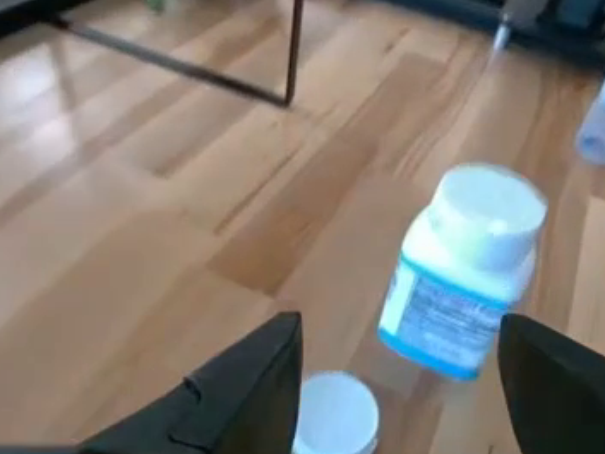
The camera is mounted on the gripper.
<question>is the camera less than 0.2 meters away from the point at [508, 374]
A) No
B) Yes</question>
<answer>B</answer>
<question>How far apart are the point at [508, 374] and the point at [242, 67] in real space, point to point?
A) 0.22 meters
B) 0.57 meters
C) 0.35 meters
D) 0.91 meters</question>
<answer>C</answer>
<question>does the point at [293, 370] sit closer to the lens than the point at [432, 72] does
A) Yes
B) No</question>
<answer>A</answer>
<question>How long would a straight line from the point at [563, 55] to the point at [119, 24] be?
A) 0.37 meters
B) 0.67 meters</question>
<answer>A</answer>
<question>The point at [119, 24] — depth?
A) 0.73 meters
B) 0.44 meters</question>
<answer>B</answer>
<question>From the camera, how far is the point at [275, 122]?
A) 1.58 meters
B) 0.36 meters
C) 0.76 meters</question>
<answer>B</answer>
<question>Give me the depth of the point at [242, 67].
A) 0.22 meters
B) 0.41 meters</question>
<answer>B</answer>
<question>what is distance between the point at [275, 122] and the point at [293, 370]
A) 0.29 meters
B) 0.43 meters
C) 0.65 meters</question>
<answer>A</answer>
